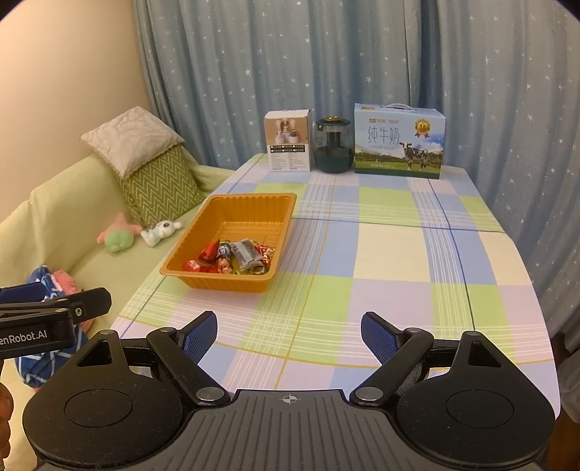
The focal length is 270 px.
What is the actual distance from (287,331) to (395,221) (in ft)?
1.20

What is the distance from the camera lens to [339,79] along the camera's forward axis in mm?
897

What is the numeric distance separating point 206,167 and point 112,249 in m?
0.69

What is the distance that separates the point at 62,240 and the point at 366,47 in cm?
160.5

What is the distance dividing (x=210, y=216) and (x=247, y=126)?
84.0 centimetres

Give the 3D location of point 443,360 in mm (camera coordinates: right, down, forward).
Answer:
(54, 39, 79)

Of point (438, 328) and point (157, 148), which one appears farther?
point (157, 148)

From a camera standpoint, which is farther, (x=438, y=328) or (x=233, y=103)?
(x=233, y=103)

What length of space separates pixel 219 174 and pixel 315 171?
753 millimetres

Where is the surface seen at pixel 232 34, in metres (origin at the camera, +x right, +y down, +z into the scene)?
(-0.264, -0.997, 0.938)

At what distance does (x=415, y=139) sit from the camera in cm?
68.9

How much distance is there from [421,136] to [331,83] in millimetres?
456

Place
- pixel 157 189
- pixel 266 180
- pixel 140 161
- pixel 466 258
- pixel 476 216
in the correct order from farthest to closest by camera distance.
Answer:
pixel 157 189, pixel 140 161, pixel 266 180, pixel 476 216, pixel 466 258

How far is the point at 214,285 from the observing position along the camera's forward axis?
0.47m

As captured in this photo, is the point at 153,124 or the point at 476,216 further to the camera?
the point at 153,124

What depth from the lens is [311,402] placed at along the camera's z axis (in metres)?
0.06

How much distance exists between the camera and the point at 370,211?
64.0 cm

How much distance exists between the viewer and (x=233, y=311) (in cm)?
45.1

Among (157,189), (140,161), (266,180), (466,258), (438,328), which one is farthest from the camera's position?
(157,189)

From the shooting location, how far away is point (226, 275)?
1.406 feet

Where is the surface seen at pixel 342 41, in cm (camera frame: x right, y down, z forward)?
(19.5, -78.2, 77.8)

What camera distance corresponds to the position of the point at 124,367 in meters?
0.06

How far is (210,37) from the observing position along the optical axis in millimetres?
1038
